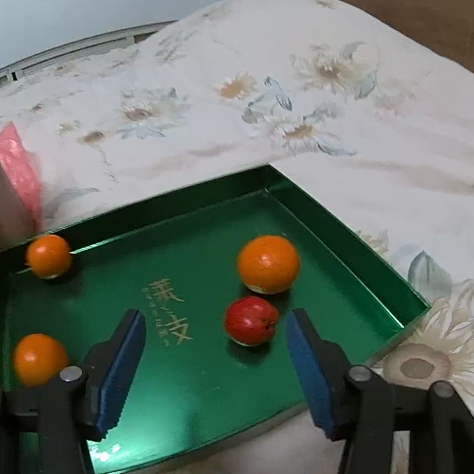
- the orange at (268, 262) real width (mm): 44
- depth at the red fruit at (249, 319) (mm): 175
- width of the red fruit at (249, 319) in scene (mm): 32
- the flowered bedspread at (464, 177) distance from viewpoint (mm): 277
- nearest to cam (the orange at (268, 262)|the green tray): orange
